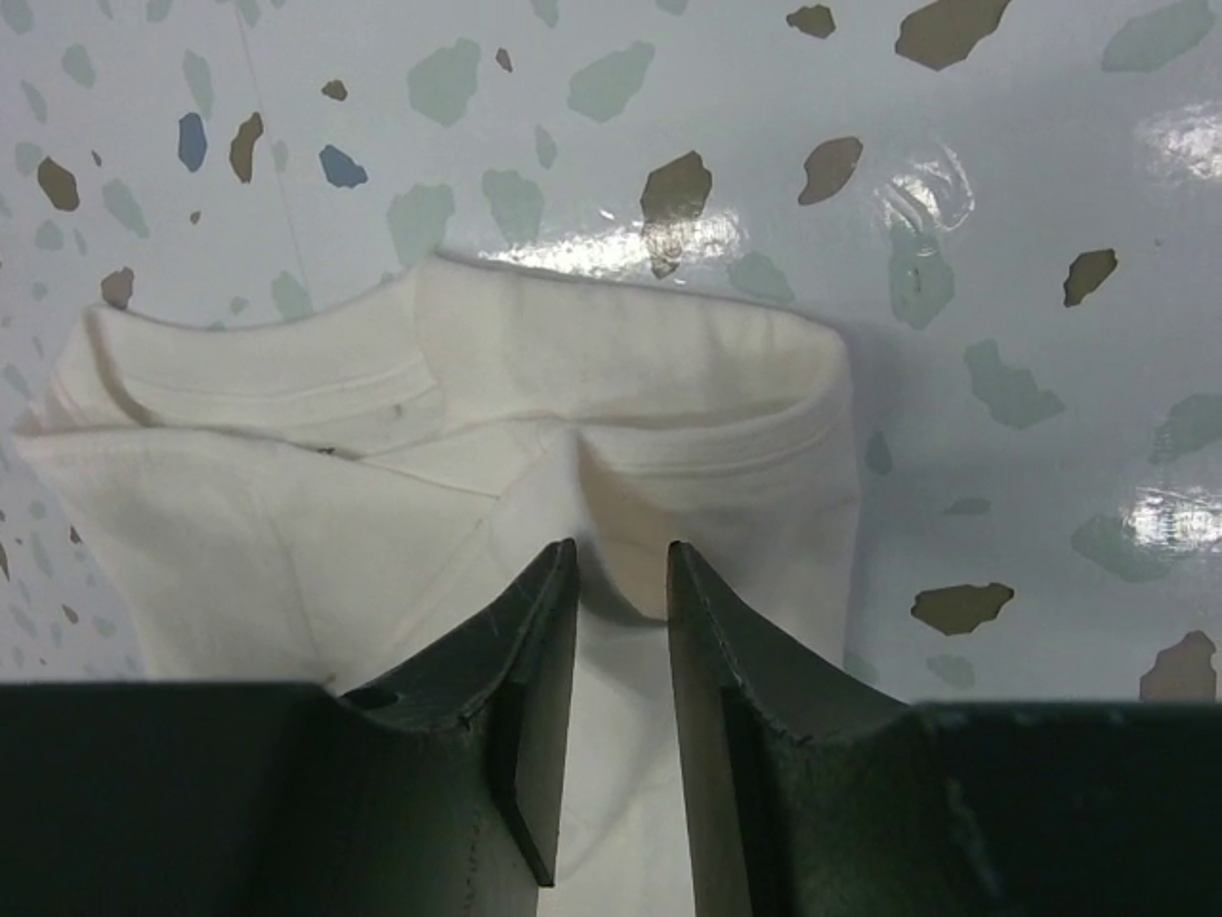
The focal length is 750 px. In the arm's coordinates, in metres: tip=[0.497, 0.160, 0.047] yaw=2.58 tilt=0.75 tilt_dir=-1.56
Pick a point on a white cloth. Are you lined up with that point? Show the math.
White cloth: at (503, 411)
Going straight down, the gripper lands at: (662, 529)
Error right in the image ≈ -0.044 m
Error up in the image ≈ 0.022 m
Image right, in the arm's axes = (cos(yaw), sin(yaw)) = (cos(2.58), sin(2.58)) = (-0.846, 0.533)
Image up, in the arm's axes = (-sin(yaw), cos(yaw)) = (-0.533, -0.846)
Move = error right × image right + error up × image up = -0.044 × (-0.846, 0.533) + 0.022 × (-0.533, -0.846) = (0.025, -0.042) m
Target = tip + move = (0.497, 0.160) + (0.025, -0.042) = (0.522, 0.118) m
Distance to move = √(0.025² + (-0.042)²) = 0.049 m
Lined up (within 0.02 m)? 0.049 ≥ 0.02, so no
